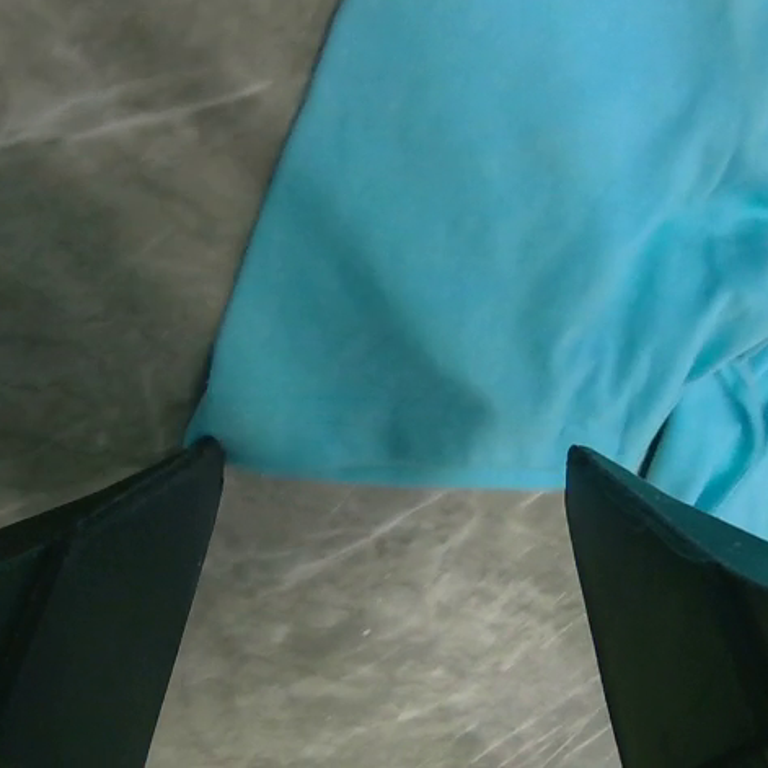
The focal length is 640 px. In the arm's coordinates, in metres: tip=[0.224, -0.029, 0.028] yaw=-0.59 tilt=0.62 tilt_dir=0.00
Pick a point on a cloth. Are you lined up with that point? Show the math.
Cloth: pixel (569, 214)
Going straight down, the gripper lands at: (353, 416)
Error right in the image ≈ 0.064 m
Error up in the image ≈ 0.044 m
Image right, in the arm's axes = (cos(yaw), sin(yaw)) = (cos(-0.59), sin(-0.59)) = (0.831, -0.556)
Image up, in the arm's axes = (-sin(yaw), cos(yaw)) = (0.556, 0.831)
Move = error right × image right + error up × image up = 0.064 × (0.831, -0.556) + 0.044 × (0.556, 0.831) = (0.078, 0.001) m
New position = tip + move = (0.224, -0.029) + (0.078, 0.001) = (0.302, -0.028) m
Distance to move = √(0.078² + 0.001²) = 0.078 m
Lined up (within 0.02 m)? 0.078 ≥ 0.02, so no
